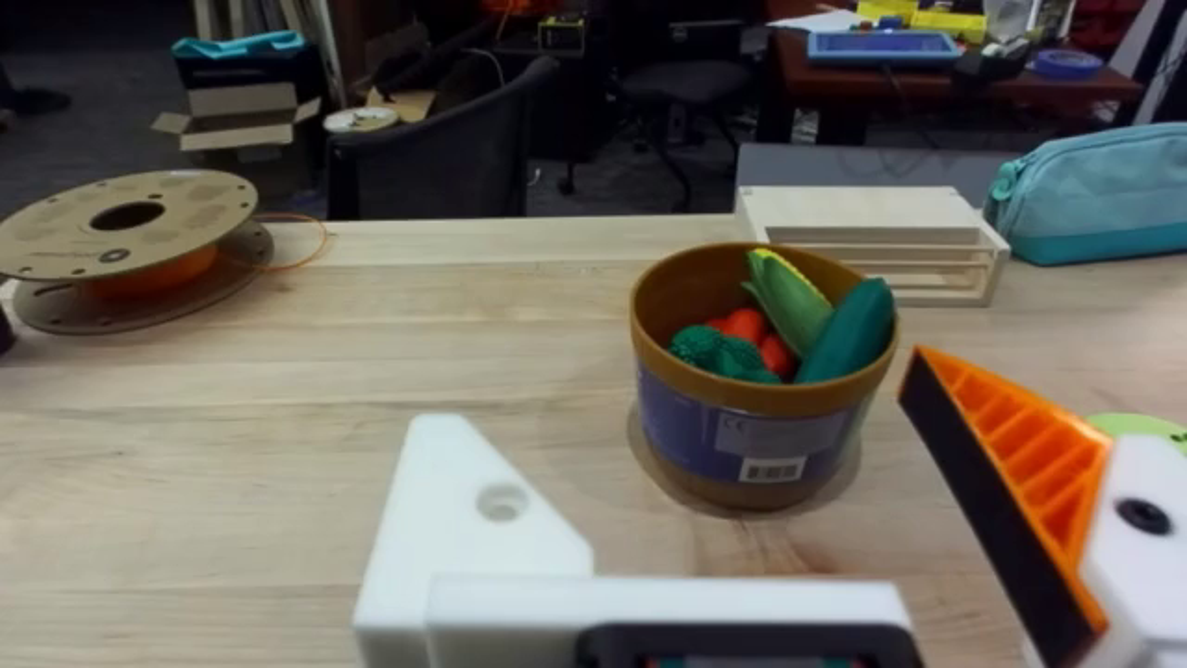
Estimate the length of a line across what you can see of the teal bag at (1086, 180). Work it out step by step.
True span ~ 10.3 cm
Endpoints: (1081, 136), (1095, 260)
Span in pixels = sqrt((1095 - 1081)**2 + (260 - 136)**2) = 125 px
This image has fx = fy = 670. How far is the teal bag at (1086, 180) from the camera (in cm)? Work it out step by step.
Distance = focal length * true span / span in pixels = 670 * 10.3 / 125 = 55.2 cm
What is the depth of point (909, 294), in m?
0.53
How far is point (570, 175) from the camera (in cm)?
284.8
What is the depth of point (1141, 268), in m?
0.57
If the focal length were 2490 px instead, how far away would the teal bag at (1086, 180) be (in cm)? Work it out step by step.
Distance = focal length * true span / span in pixels = 2490 * 10.3 / 125 = 205.2 cm
